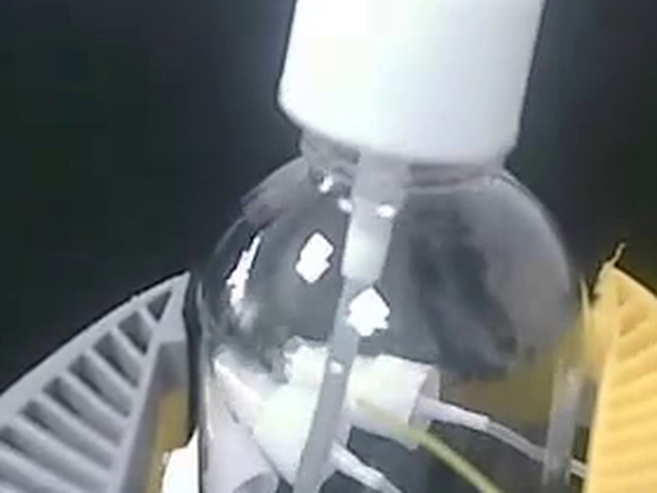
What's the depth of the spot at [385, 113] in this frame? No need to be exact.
4 inches.
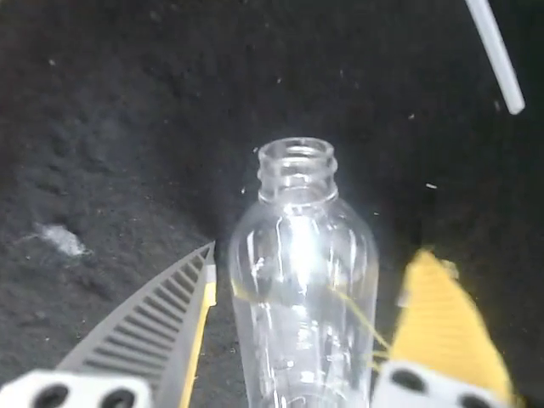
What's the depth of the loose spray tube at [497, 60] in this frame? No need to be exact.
4 inches.
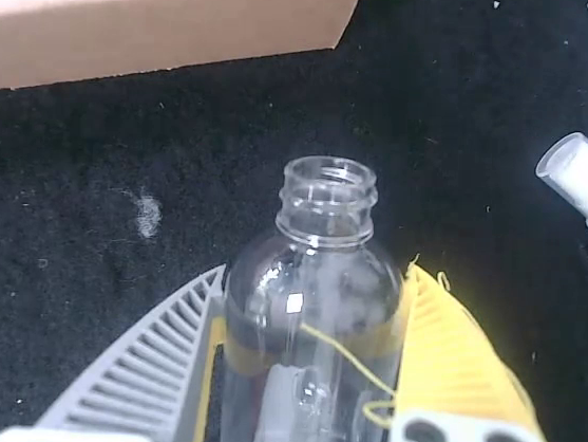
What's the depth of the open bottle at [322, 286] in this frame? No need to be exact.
4 inches.
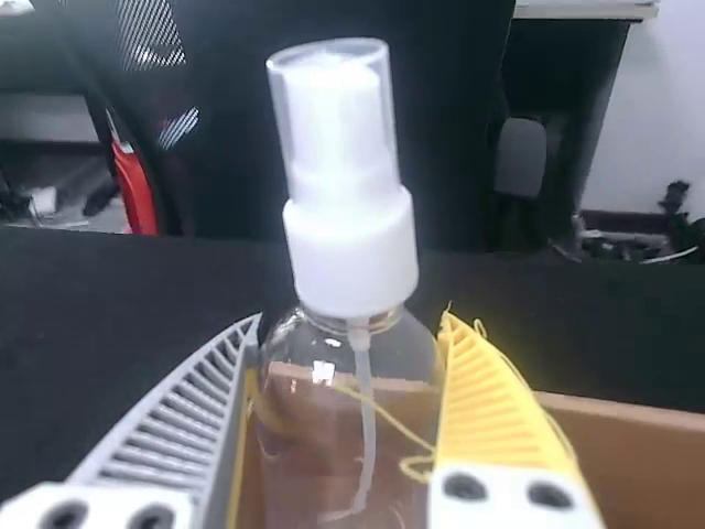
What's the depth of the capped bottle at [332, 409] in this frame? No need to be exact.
4 inches.
